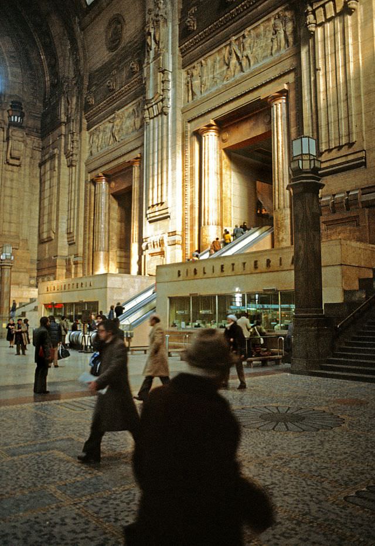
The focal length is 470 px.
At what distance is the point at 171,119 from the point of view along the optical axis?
25297 mm

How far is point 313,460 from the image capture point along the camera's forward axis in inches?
160

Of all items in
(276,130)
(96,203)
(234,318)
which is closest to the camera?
(234,318)

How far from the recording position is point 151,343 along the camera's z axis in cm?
681

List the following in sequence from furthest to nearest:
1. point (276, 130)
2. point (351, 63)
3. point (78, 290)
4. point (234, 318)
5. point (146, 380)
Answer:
point (78, 290), point (276, 130), point (351, 63), point (234, 318), point (146, 380)

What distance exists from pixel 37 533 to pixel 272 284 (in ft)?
41.3

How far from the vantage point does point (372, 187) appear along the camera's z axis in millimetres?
15664

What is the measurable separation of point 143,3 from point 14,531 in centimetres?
3154

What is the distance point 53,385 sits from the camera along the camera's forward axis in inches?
348

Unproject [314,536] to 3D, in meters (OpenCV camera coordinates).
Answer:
(0.72, 1.50, 2.66)

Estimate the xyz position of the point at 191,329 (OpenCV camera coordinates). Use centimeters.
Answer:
(14, 209, 1714)

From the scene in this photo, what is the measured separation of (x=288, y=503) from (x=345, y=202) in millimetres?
14587

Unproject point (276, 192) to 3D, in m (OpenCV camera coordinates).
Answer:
(3.81, -3.45, 19.89)

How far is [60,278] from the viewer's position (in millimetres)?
34031

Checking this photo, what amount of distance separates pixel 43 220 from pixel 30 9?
16.2 m

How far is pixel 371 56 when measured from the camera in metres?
16.2

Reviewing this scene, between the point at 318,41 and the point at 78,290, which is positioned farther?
the point at 78,290

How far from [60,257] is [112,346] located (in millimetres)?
31530

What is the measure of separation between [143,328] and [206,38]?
15800 millimetres

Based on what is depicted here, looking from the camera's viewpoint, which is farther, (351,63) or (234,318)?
(351,63)

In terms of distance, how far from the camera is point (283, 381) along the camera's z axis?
29.2ft

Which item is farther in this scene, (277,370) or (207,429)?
(277,370)

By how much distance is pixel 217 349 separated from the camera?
1.81m
